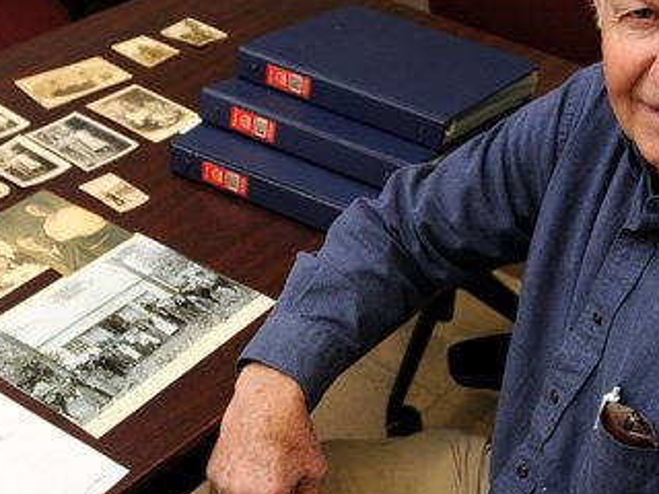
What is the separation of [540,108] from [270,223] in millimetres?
387

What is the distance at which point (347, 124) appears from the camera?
1430mm

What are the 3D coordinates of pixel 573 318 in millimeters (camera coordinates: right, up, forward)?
(260, -75, 1145)

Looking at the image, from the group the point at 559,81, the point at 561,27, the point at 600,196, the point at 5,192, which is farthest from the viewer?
the point at 561,27

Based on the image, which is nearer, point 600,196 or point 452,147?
point 600,196

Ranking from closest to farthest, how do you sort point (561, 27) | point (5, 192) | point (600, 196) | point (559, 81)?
point (600, 196)
point (5, 192)
point (559, 81)
point (561, 27)

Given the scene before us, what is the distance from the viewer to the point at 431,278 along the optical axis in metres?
1.30

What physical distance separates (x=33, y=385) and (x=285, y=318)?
0.91 feet

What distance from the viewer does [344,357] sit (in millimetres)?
1220

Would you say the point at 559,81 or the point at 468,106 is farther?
the point at 559,81

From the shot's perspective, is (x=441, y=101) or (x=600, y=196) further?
(x=441, y=101)

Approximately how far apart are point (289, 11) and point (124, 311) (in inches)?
33.1

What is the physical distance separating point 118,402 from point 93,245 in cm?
27

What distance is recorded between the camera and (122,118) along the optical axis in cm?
156

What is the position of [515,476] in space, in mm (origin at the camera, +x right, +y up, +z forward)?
(209, -257, 1210)

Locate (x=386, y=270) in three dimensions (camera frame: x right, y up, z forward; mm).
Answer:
(66, -28, 1257)

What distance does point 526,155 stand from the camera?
3.98 feet

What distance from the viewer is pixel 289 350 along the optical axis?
3.81 ft

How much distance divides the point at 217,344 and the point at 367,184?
322 mm

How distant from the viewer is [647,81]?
38.5 inches

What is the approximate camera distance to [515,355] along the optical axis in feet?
3.99

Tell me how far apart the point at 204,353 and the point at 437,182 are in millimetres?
340

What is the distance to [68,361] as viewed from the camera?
3.80 feet
